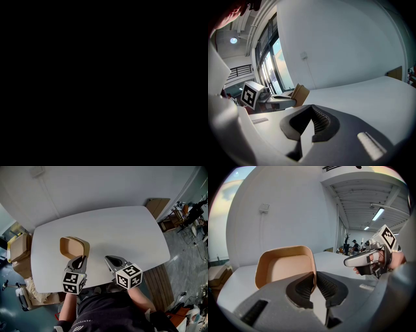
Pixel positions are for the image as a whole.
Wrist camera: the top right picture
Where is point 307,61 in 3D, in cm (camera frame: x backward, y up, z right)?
(-63.0, 27.5, -6.3)

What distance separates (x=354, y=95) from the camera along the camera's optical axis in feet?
0.837

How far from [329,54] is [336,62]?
0.121 meters

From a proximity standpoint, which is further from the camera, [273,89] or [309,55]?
[273,89]

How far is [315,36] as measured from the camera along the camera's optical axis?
48.5 cm

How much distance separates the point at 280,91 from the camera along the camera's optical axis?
1627 mm

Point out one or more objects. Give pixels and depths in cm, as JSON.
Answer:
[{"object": "container", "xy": [299, 92], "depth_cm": 19.2}]

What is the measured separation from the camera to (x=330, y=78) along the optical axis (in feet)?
1.881

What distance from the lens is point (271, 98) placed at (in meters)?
0.135

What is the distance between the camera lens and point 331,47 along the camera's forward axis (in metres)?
0.466

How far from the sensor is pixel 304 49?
59.2 cm

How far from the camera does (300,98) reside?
7.40 inches

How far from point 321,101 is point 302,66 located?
53.1cm

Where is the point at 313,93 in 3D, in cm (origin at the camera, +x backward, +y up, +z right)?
(-56.2, -13.0, 1.8)

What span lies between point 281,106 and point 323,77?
1.800 ft

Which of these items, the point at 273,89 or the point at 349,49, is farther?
the point at 273,89

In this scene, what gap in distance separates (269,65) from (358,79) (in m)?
2.617

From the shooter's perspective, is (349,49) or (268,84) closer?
(349,49)
